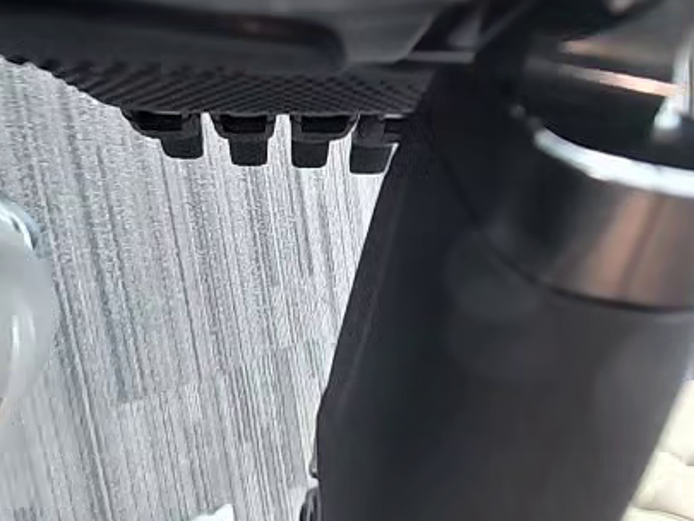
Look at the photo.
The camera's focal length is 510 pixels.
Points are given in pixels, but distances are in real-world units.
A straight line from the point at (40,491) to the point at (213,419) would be 20.4 cm long.
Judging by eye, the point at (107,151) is 54.7 cm from the camera.
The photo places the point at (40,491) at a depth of 53.4 cm.
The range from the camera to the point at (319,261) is 74.1 cm.
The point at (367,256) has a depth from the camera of 6.5 cm.
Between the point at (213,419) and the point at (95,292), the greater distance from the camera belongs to the point at (213,419).
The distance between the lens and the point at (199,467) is 64.9 cm.
